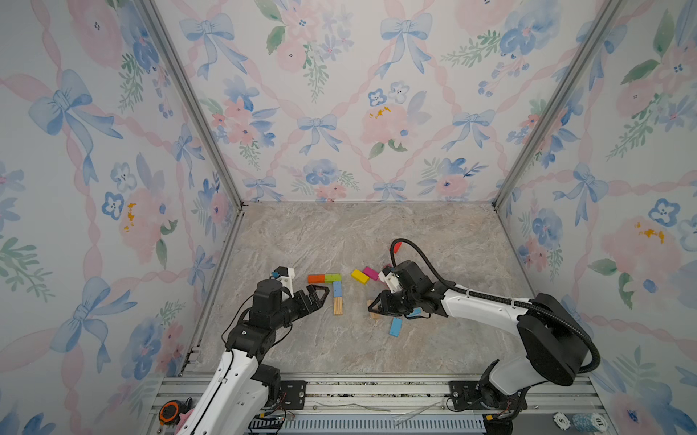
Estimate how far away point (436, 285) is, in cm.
67.4
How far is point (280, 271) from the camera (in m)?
0.73
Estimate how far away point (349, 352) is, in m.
0.84
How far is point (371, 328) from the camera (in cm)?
88.4
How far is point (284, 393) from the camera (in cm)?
75.4
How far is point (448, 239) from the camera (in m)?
1.12
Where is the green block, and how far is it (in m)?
(329, 278), 0.982 m
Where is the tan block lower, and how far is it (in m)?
(337, 301), 0.923 m
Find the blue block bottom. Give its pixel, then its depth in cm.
(397, 324), 88.4 cm
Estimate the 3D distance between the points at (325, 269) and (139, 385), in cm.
60.7
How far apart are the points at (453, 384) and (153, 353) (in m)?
0.84
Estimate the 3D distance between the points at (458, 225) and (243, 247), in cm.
90.2
